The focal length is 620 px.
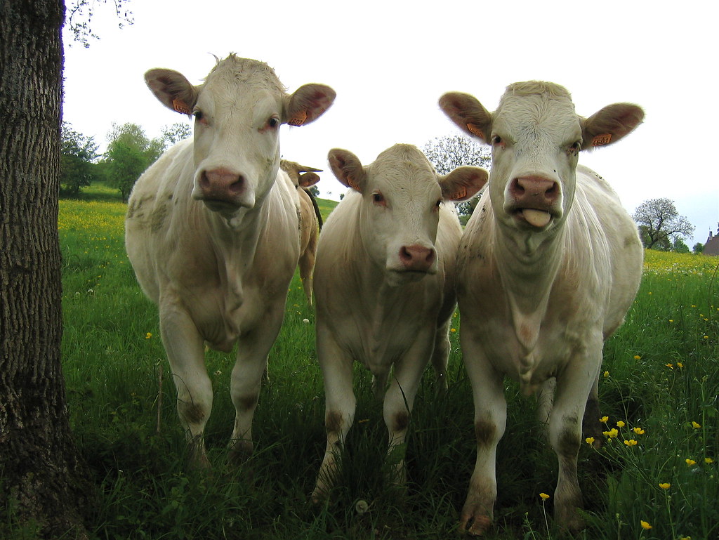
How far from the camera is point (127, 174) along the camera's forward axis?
5734 centimetres

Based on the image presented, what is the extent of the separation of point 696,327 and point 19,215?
5.29 meters

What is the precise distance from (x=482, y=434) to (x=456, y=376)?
1.68 m

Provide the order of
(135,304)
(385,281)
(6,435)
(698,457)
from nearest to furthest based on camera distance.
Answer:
1. (6,435)
2. (698,457)
3. (385,281)
4. (135,304)

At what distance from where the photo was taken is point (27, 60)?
107 inches

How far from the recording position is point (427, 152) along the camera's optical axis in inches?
1296

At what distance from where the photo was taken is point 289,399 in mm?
4629

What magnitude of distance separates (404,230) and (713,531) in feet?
6.89

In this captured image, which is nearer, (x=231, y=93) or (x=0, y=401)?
(x=0, y=401)

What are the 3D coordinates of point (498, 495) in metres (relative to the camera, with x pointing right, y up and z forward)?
(0.85, -1.38, 3.77)

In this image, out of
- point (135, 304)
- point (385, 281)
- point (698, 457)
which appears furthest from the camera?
point (135, 304)

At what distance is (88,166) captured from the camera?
5569 cm

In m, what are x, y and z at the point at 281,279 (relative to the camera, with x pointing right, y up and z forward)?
(-0.51, -0.06, 4.02)

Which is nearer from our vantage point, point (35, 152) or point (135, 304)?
point (35, 152)

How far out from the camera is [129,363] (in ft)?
16.3

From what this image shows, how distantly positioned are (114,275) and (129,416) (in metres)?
5.79

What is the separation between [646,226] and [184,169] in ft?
255

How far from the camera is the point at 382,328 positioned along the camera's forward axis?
4062mm

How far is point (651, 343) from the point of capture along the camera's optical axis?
589cm

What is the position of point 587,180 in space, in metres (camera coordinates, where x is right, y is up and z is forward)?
(1.97, 0.78, 5.34)

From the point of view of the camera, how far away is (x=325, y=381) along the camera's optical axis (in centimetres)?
406

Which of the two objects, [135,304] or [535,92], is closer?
[535,92]

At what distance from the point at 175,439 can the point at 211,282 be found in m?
0.95
